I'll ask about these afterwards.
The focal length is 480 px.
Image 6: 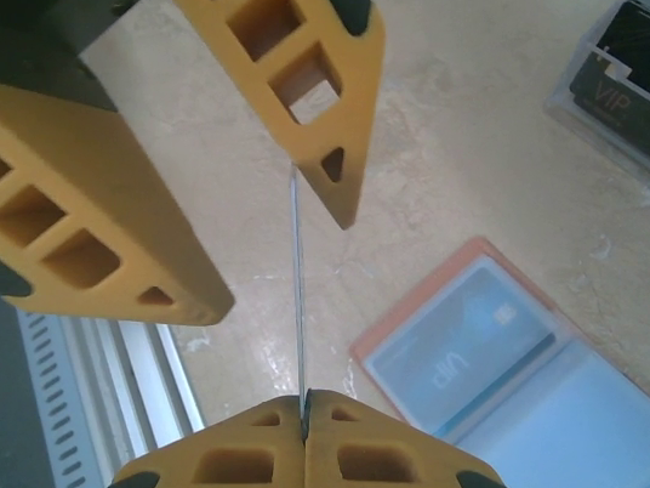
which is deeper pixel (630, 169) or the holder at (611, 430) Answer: Pixel (630, 169) is the farther one.
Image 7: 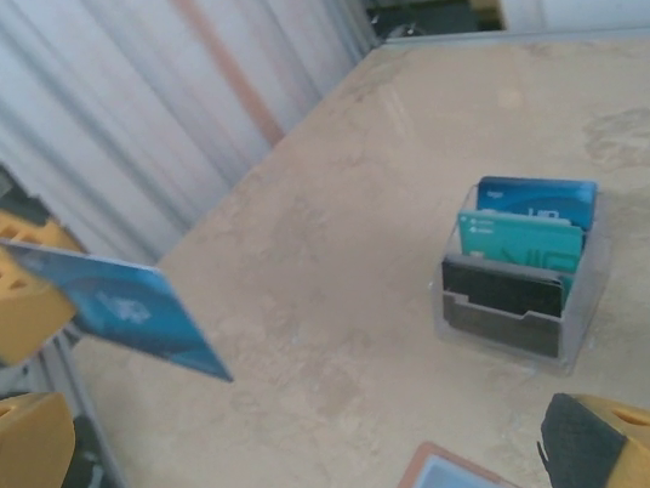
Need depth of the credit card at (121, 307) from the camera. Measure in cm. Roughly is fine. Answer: Around 15 centimetres.
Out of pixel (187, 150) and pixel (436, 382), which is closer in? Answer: Pixel (436, 382) is closer.
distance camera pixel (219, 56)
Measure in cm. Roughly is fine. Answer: 76 centimetres, roughly.
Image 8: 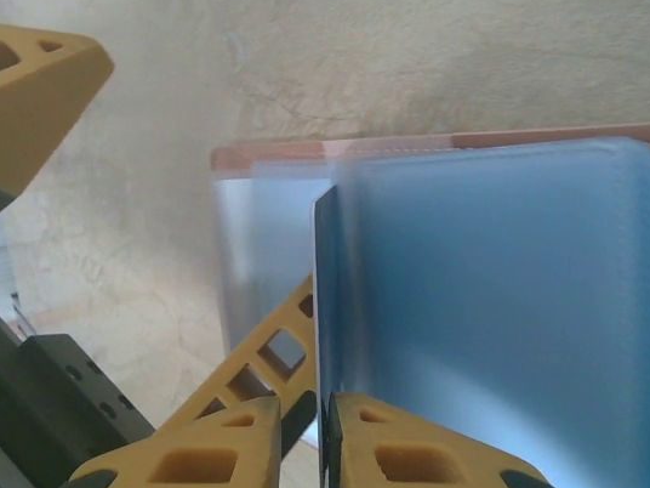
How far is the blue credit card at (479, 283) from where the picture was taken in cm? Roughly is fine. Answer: That's 10 centimetres.
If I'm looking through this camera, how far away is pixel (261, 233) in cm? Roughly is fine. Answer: Approximately 16 centimetres.
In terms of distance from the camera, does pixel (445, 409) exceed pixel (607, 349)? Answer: yep
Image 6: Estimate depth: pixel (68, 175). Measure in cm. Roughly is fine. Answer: Around 8 centimetres.
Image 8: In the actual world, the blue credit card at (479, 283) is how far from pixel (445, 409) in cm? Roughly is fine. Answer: The distance is about 3 centimetres.
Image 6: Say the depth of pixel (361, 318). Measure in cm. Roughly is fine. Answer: 30 centimetres or so.
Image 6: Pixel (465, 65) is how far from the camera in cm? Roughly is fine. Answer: About 32 centimetres from the camera.
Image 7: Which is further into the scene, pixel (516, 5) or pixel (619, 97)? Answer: Pixel (516, 5) sits farther back.
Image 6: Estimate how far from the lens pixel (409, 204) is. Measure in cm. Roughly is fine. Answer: Close to 31 centimetres.
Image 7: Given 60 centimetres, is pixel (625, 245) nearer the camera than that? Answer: yep
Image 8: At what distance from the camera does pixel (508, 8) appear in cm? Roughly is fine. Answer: I'd estimate 9 centimetres.
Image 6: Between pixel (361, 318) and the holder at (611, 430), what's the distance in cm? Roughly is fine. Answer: That's roughly 14 centimetres.
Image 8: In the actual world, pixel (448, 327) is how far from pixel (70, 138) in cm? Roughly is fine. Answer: ~30 centimetres
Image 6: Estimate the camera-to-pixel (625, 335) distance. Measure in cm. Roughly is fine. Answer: It's 25 centimetres away.
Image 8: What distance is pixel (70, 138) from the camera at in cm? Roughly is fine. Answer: I'd say 31 centimetres.
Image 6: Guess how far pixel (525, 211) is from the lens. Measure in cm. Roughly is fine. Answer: Estimated at 28 centimetres.
